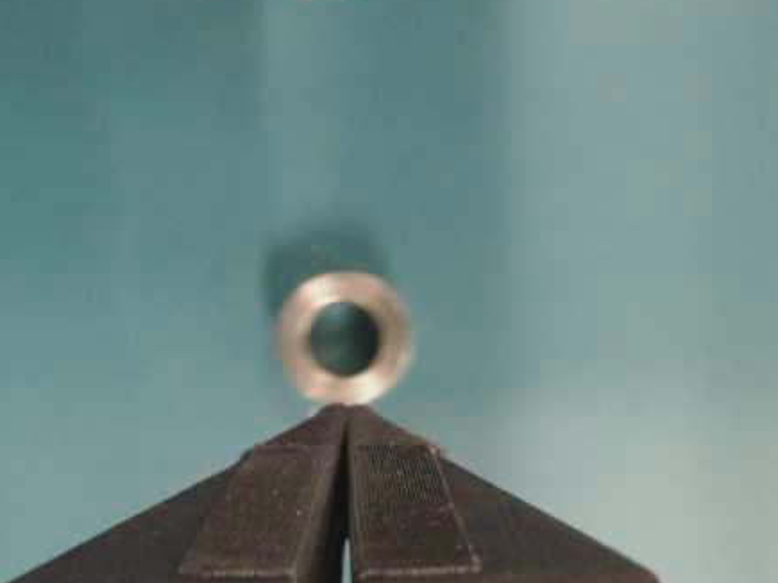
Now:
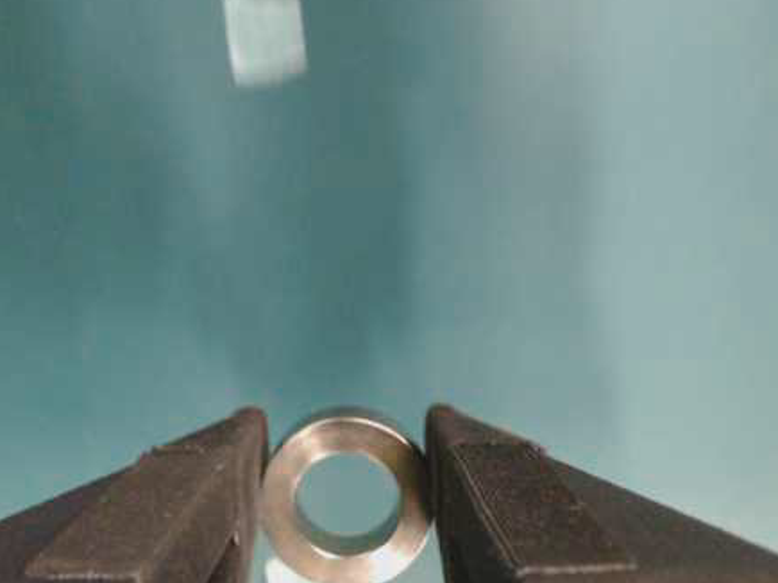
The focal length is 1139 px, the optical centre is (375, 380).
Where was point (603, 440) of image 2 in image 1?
[584, 307]
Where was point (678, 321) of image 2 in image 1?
[655, 204]
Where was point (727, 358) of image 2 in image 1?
[695, 239]
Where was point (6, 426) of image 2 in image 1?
[62, 277]
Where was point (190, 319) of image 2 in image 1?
[227, 187]
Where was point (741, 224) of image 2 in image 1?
[714, 120]
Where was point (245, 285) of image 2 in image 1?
[276, 159]
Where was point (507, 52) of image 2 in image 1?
out of view
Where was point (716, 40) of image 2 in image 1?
out of view
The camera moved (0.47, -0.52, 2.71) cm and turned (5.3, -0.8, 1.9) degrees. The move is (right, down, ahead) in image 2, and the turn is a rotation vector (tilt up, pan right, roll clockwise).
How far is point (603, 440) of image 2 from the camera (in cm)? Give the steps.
Match in image 1: (584, 307)
Lens distortion: small
With the camera's turn undone = (584, 307) rotated by (-5.3, 0.8, -1.9) degrees = (599, 405)
Shift in y = 405 - 440 = -35 px
Pixels from centre = 405 - 380 = 25 px
Depth = (focal length × move down - pixels from centre × move ahead) / shift = (1139 × (-0.52) - 25 × 2.71) / (-35) = (-592.28 - 67.75) / (-35) = -660.03 / (-35) = 18.9 cm
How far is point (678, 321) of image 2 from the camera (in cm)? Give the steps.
Match in image 1: (655, 204)
Lens distortion: small
With the camera's turn undone = (655, 204) rotated by (-5.3, 0.8, -1.9) degrees = (665, 301)
Shift in y = 301 - 321 = -20 px
Pixels from centre = 301 - 380 = -79 px
Depth = (focal length × move down - pixels from centre × move ahead) / shift = (1139 × (-0.52) - (-79) × 2.71) / (-20) = (-592.28 - (-214.09)) / (-20) = -378.19 / (-20) = 18.9 cm
